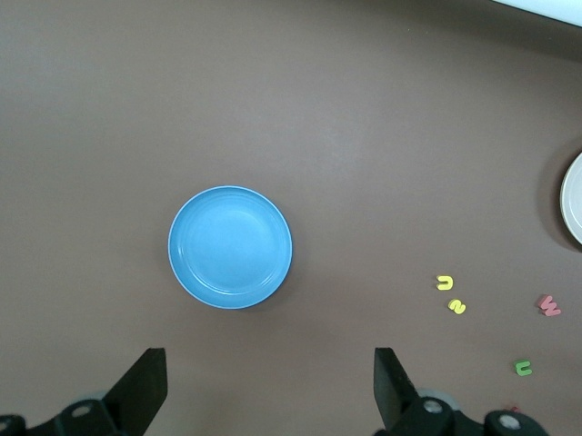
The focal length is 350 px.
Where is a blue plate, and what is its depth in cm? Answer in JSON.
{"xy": [229, 241], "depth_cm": 57.9}
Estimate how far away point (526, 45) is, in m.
0.547
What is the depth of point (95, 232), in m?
0.587
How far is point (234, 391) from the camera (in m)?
0.604
